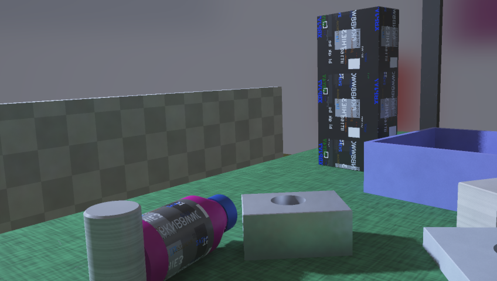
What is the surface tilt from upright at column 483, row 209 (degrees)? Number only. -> 0
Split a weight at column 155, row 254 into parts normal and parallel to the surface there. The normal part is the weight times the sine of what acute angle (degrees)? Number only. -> 18
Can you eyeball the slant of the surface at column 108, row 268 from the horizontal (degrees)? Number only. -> 90
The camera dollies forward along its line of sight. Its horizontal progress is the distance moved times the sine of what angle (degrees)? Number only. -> 82
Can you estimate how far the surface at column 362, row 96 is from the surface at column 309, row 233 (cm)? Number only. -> 29.9
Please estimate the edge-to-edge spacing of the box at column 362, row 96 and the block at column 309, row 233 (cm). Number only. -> 21.6
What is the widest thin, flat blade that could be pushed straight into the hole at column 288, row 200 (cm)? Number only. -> 2.7
